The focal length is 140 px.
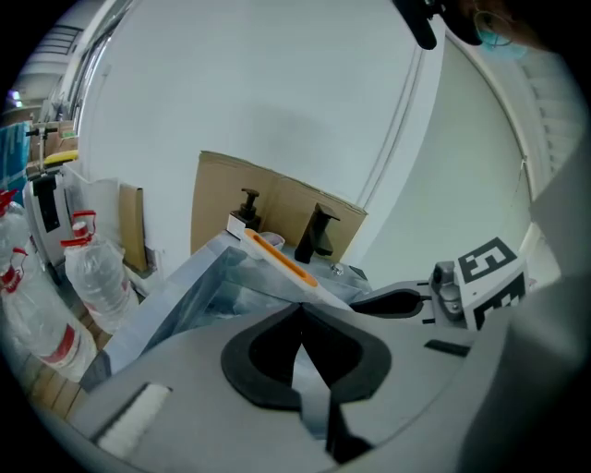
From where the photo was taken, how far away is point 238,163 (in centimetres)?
39.7

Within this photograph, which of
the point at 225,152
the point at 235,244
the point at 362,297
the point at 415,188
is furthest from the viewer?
the point at 415,188

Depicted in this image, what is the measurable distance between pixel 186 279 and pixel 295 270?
0.202 meters

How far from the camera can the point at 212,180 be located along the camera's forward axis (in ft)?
1.368

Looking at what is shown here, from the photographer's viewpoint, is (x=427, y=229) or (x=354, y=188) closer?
(x=354, y=188)

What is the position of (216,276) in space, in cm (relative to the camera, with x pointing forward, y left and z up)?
(31.3, 20.1, -10.4)

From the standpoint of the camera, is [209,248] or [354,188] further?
[354,188]

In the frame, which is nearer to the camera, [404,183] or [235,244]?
[235,244]

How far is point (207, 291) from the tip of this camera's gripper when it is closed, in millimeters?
280

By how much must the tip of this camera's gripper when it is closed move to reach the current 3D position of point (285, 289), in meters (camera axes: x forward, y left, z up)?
(0.286, 0.040, -0.108)

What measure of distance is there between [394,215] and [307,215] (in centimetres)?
49.2

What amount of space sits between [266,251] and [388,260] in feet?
2.560

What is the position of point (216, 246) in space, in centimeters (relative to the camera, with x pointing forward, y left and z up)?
(31.8, 19.9, -2.7)

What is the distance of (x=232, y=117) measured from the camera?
0.347 meters

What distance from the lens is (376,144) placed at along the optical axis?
373 mm

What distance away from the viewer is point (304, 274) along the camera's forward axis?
0.560ft

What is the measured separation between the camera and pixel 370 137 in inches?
14.37

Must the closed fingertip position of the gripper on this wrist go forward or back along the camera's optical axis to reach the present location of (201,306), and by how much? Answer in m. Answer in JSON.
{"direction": "forward", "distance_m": 0.149}

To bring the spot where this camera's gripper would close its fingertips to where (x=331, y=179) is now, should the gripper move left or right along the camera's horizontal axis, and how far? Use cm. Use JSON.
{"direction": "right", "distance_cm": 10.6}

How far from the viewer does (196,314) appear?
9.34 inches

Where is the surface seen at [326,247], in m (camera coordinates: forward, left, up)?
(0.277, -0.060, -0.024)

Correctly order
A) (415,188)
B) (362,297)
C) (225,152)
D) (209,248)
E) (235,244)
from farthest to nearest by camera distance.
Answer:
(415,188) > (225,152) > (235,244) > (209,248) > (362,297)

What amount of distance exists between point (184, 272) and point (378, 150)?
616 mm

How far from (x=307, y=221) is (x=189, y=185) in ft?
1.502

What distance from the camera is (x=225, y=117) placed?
0.345 meters

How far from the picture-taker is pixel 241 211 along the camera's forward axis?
36.0 centimetres

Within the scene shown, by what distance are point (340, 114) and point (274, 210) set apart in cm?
37.5
